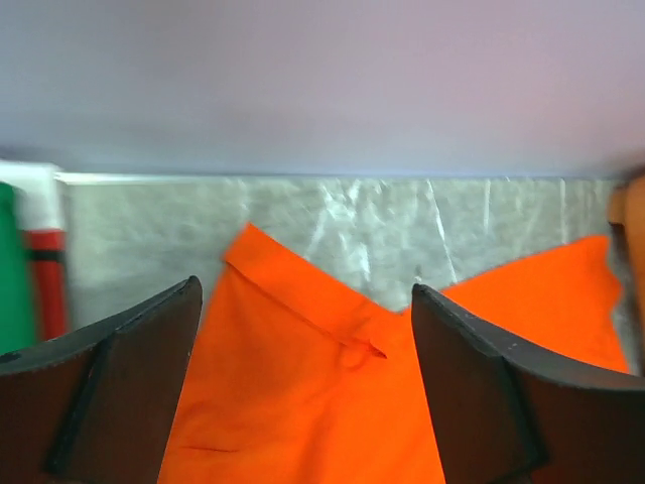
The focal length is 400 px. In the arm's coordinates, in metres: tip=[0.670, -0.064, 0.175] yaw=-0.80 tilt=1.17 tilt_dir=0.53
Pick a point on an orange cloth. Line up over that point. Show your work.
Orange cloth: at (303, 393)
Where the gripper would land: (212, 309)
Gap right in the image: about 0.072 m
Gap up in the image: about -0.060 m
Image right, in the arm's axes = (cos(yaw), sin(yaw)) = (cos(-0.80), sin(-0.80)) = (0.697, -0.717)
Image up, in the arm's axes = (-sin(yaw), cos(yaw)) = (0.717, 0.697)
Move = gap right * image right + gap up * image up = 0.072 * (0.697, -0.717) + (-0.060) * (0.717, 0.697) = (0.007, -0.093) m
New position = tip + move = (0.670, -0.064) + (0.007, -0.093) = (0.677, -0.157) m
Distance to move = sqrt(0.007^2 + (-0.093)^2) = 0.093 m
Lined up to begin with (within 0.02 m)? 0.093 >= 0.02, so no
